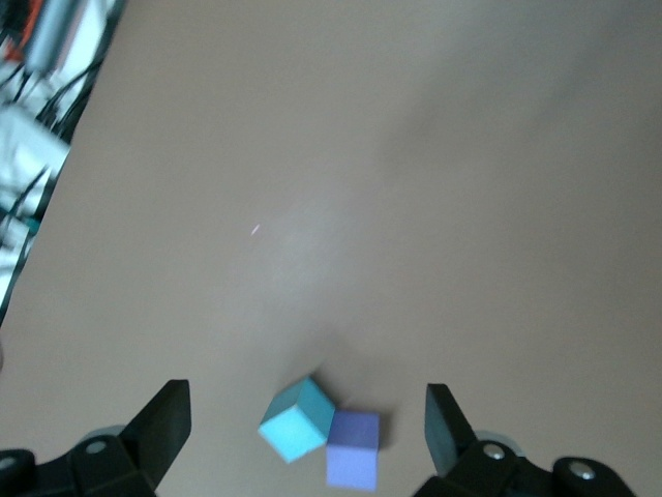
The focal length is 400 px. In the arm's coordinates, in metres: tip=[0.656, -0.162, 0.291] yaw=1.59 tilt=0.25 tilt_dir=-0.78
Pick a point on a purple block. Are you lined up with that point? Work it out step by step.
Purple block: at (353, 445)
Going straight down, the gripper lands at: (373, 239)
Error right in the picture ≈ -0.018 m
Error up in the picture ≈ -0.235 m
Picture right, in the arm's axes = (cos(yaw), sin(yaw)) = (cos(1.59), sin(1.59)) = (-0.019, 1.000)
Picture up, in the arm's axes = (-sin(yaw), cos(yaw)) = (-1.000, -0.019)
Move = error right · picture right + error up · picture up = -0.018 · (-0.019, 1.000) + (-0.235) · (-1.000, -0.019) = (0.235, -0.014) m
Target = tip + move = (0.656, -0.162) + (0.235, -0.014) = (0.891, -0.176) m
Distance to move = √(0.235² + (-0.014)²) = 0.235 m
Lined up (within 0.02 m)? 0.235 ≥ 0.02, so no
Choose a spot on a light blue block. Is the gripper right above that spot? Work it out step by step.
Light blue block: at (295, 425)
Going straight down, the gripper lands at: (373, 239)
Error right in the picture ≈ -0.085 m
Error up in the picture ≈ -0.212 m
Picture right, in the arm's axes = (cos(yaw), sin(yaw)) = (cos(1.59), sin(1.59)) = (-0.019, 1.000)
Picture up, in the arm's axes = (-sin(yaw), cos(yaw)) = (-1.000, -0.019)
Move = error right · picture right + error up · picture up = -0.085 · (-0.019, 1.000) + (-0.212) · (-1.000, -0.019) = (0.214, -0.081) m
Target = tip + move = (0.656, -0.162) + (0.214, -0.081) = (0.870, -0.243) m
Distance to move = √(0.214² + (-0.081)²) = 0.229 m
Lined up (within 0.02 m)? 0.229 ≥ 0.02, so no
